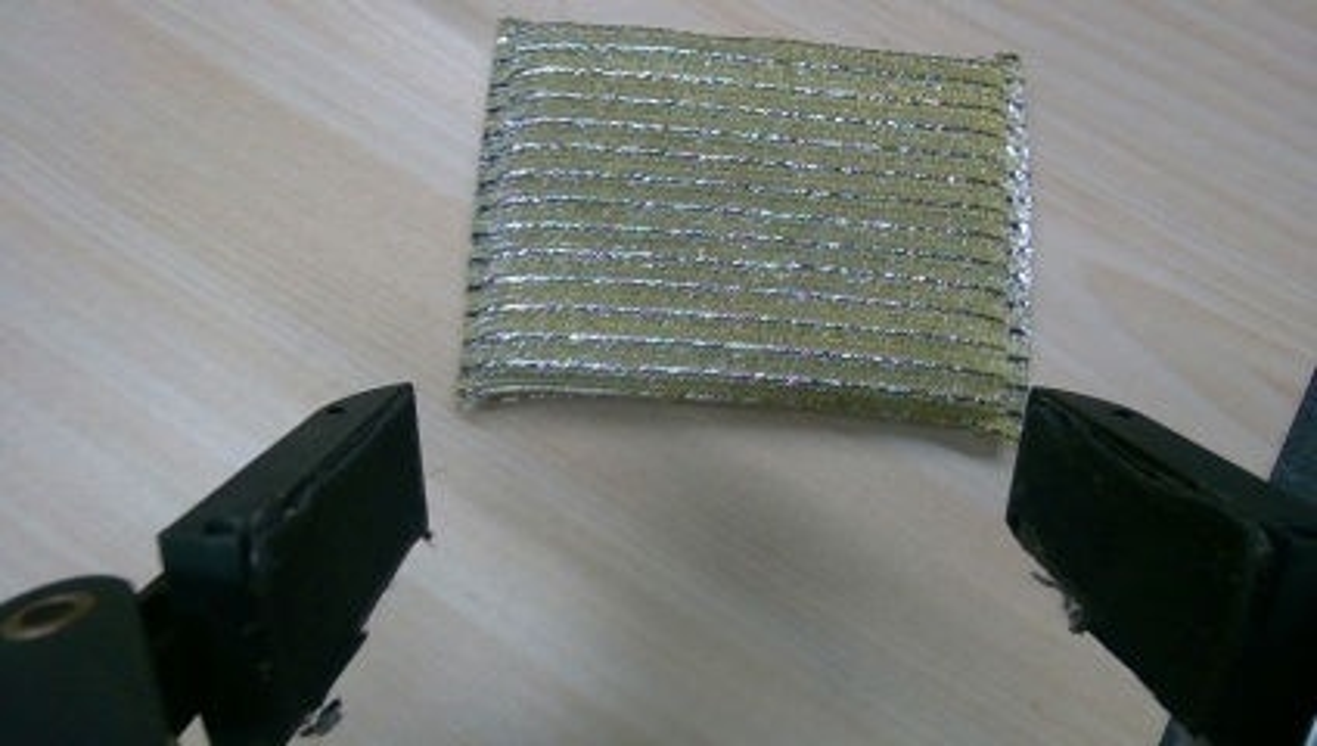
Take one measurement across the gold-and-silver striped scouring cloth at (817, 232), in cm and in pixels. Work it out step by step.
True size: about 12.9 cm
Opposite edges: (478, 210), (1030, 246)
Apparent size = sqrt((1030 - 478)^2 + (246 - 210)^2) = 553 px
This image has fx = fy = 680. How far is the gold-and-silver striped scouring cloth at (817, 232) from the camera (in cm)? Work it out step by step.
Depth = focal length * true size / apparent size = 680 * 12.9 / 553 = 15.9 cm
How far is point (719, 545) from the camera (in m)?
0.154
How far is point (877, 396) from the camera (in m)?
0.144
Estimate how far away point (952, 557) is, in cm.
15.4
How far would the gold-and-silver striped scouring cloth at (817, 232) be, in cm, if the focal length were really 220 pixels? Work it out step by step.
Depth = focal length * true size / apparent size = 220 * 12.9 / 553 = 5.1 cm
